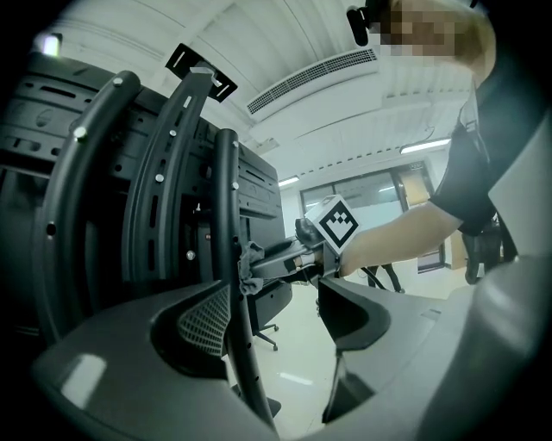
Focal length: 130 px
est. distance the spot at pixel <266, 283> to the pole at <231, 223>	328 mm
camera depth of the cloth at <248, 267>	188 mm
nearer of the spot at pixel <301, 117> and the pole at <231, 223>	the pole at <231, 223>
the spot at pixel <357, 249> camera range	192 mm
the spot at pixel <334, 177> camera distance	3264 mm
